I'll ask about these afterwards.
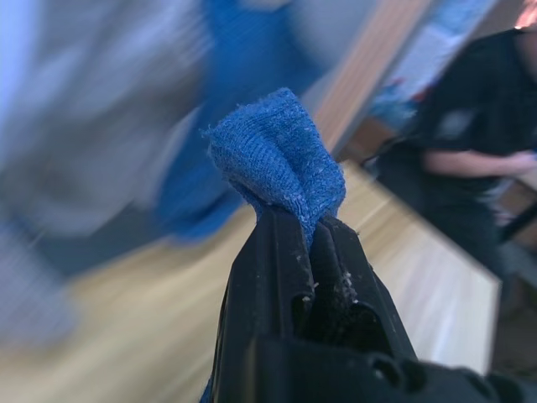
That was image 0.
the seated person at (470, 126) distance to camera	89.8 cm
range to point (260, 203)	9.3 cm
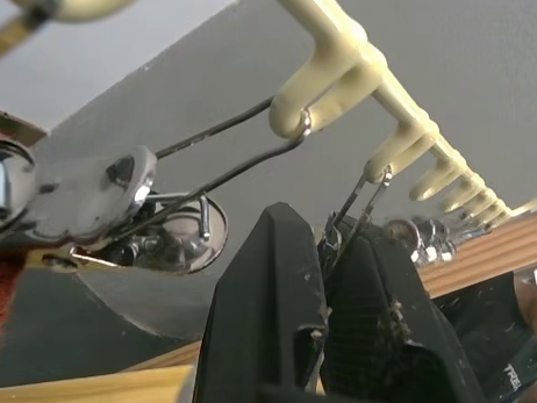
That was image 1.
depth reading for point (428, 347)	6.3 cm
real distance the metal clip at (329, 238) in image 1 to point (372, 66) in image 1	4.0 cm
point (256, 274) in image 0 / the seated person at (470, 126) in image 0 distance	102.4 cm
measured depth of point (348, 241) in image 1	8.4 cm
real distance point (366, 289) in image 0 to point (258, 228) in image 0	2.7 cm
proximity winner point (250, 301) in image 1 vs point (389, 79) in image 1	point (250, 301) in image 1
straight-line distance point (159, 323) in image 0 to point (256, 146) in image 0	20.2 cm
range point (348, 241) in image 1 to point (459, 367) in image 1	2.9 cm
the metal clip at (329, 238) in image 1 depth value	8.7 cm
